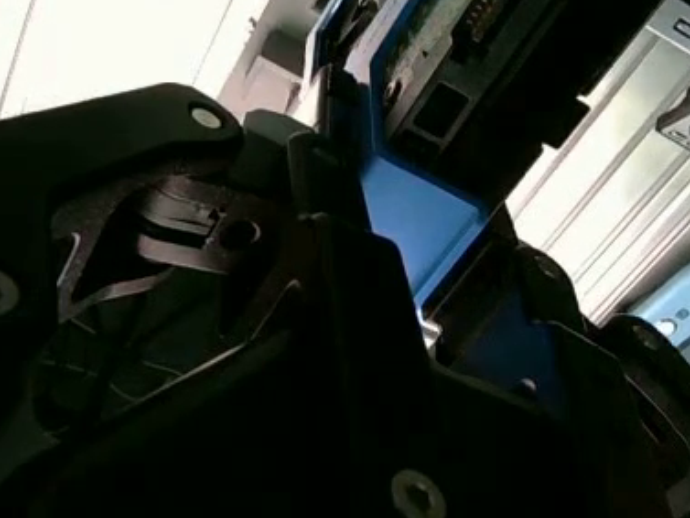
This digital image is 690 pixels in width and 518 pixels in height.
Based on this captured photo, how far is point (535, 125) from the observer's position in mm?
126

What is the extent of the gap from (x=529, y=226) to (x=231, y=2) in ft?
0.921

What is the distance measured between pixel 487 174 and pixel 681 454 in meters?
0.055

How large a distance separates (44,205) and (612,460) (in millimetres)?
71

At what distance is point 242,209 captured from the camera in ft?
0.366

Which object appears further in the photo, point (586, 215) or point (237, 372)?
point (586, 215)

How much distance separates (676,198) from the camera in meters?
0.548

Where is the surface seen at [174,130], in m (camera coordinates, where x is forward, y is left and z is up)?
(0.104, 0.025, 0.019)

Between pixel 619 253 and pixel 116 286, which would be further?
pixel 619 253

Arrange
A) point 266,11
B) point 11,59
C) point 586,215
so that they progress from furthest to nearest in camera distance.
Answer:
1. point 586,215
2. point 11,59
3. point 266,11

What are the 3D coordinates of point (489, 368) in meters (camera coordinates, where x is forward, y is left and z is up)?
(0.117, -0.023, -0.017)

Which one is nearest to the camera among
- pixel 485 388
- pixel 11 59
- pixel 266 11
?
pixel 485 388

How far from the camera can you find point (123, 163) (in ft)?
0.306

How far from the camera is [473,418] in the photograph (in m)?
0.087

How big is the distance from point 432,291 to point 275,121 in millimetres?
44

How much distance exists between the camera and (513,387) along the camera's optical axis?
0.107 metres

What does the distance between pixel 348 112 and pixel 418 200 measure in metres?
0.027

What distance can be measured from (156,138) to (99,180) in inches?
0.57

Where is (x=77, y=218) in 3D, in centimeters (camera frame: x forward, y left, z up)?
(8.9, 3.3, 0.5)

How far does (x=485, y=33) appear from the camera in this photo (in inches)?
4.79

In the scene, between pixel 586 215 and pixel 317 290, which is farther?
pixel 586 215

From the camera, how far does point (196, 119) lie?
11.0 cm

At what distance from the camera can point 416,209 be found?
0.130m
